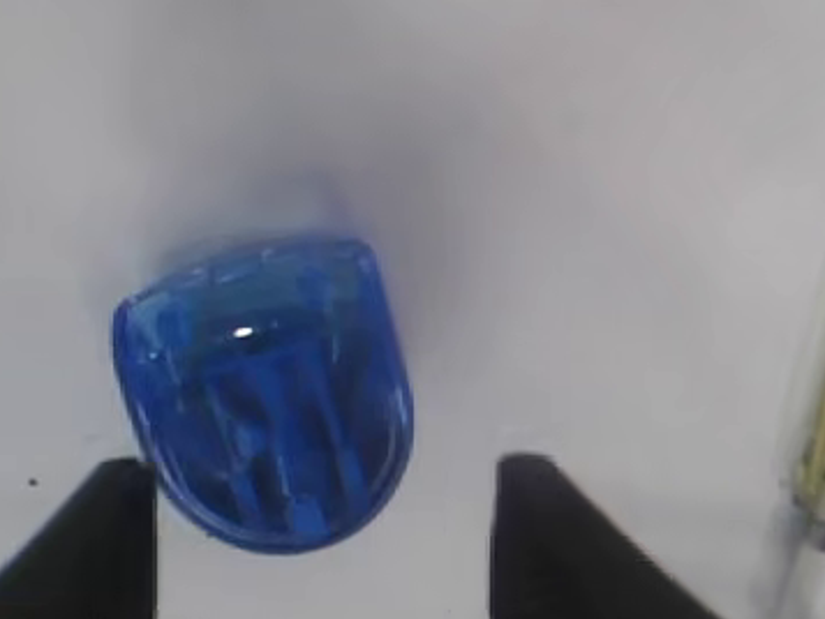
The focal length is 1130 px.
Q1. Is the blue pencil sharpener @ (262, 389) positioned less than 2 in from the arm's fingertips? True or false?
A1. True.

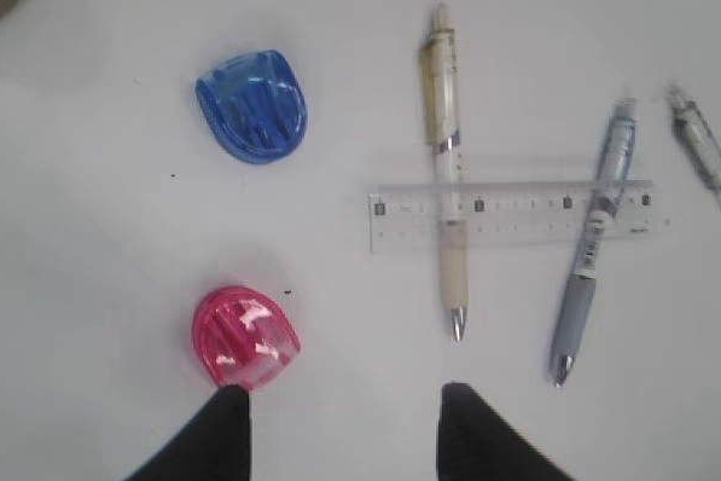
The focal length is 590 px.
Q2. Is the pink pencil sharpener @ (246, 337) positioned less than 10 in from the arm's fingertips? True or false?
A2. True.

